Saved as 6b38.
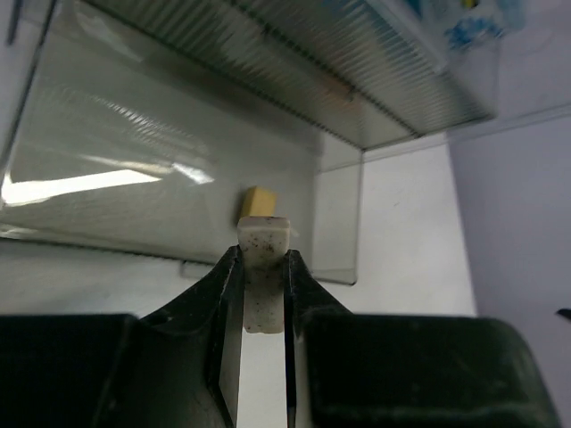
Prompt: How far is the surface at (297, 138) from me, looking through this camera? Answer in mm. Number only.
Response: 342

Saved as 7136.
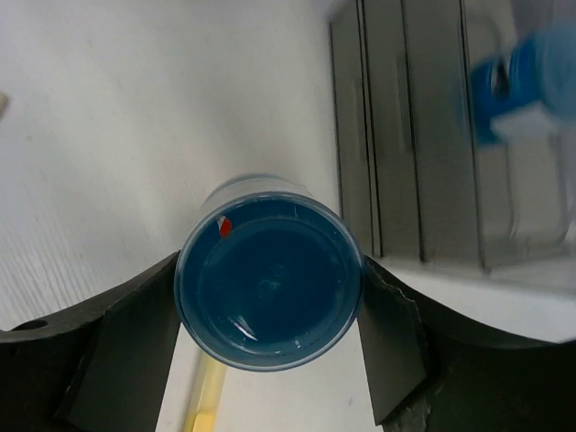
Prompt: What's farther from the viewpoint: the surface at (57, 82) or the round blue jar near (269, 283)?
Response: surface at (57, 82)

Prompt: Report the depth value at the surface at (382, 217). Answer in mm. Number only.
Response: 303

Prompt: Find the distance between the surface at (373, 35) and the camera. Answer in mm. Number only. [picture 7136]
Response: 308

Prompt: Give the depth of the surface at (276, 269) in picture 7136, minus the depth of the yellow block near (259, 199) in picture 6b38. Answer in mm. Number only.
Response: -153

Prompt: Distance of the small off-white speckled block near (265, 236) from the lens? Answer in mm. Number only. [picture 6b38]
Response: 125

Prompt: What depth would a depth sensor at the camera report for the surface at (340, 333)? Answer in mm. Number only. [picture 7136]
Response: 126

